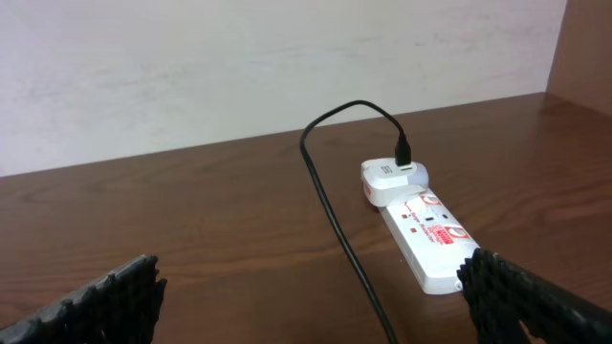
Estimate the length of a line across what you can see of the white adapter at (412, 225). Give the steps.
True size: about 6.4 cm
Opposite edges: (394, 236), (444, 206)
Apparent size = sqrt((444 - 394)^2 + (236 - 206)^2) = 58 px
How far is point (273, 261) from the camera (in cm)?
33.0
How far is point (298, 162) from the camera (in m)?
0.504
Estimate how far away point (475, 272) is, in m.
0.092
